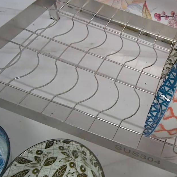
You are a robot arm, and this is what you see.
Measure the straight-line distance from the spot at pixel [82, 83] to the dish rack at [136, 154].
about 19.6 cm
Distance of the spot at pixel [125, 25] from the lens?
about 44.4 cm
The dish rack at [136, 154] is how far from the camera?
about 24.6 cm
